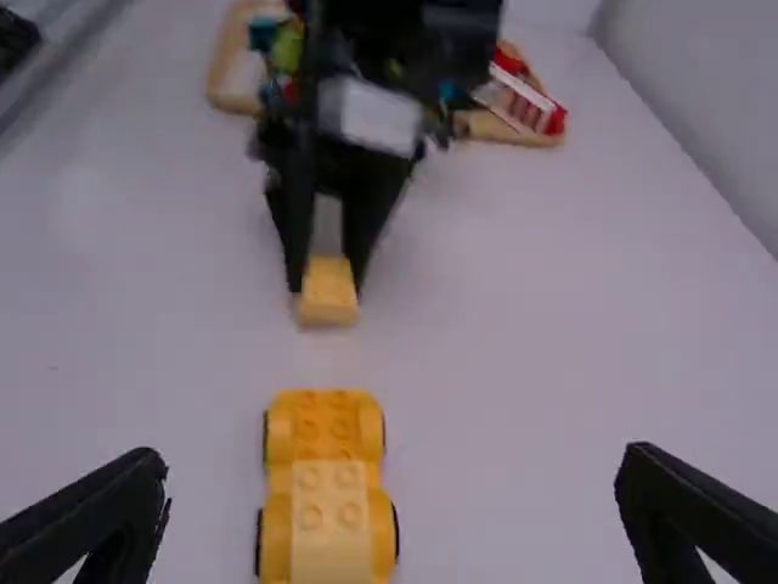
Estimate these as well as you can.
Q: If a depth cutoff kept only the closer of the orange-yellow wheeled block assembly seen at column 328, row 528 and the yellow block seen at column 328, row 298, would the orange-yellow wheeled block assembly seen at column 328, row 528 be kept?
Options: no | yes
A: yes
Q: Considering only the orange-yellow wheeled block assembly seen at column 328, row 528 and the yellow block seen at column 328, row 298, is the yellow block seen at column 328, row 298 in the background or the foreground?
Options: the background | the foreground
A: the background
